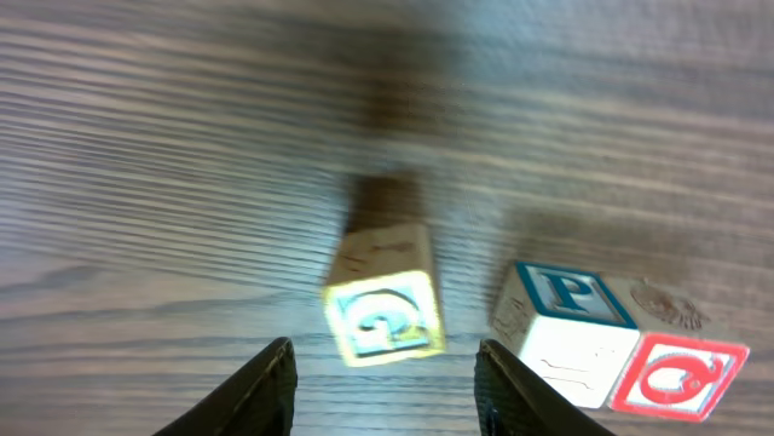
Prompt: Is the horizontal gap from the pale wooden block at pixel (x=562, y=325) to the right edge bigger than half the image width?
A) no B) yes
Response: A)

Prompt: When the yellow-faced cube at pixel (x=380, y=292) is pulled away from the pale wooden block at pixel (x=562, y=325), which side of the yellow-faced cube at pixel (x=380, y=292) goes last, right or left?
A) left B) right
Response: B)

